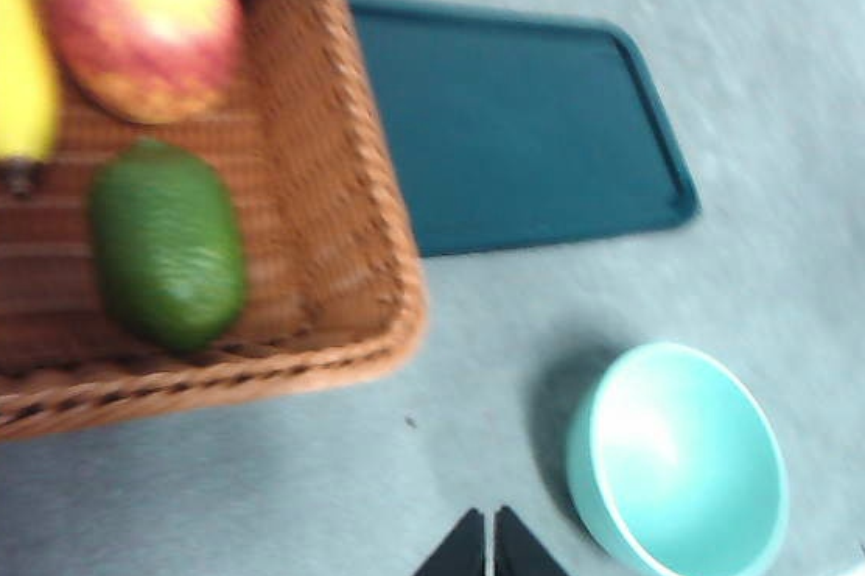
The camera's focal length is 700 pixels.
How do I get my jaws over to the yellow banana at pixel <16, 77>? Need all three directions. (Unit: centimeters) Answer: 17.5 centimetres left, 7.7 centimetres up, 17.3 centimetres forward.
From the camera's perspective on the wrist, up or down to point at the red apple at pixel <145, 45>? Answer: Up.
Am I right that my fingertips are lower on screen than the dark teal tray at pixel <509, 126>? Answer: Yep.
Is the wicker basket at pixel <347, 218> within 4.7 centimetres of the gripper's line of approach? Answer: Nope.
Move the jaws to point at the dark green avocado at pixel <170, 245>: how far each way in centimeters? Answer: 11.5 centimetres left, 2.1 centimetres up.
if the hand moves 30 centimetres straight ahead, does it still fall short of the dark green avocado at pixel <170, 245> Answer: Nope.
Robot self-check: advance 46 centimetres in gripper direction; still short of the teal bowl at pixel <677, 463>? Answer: Nope.
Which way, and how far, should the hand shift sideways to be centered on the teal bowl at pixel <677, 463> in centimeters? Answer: 10.8 centimetres right.
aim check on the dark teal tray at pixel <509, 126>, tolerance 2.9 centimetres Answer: Nope.
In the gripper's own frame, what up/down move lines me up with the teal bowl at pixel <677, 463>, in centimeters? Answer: 13.0 centimetres down.
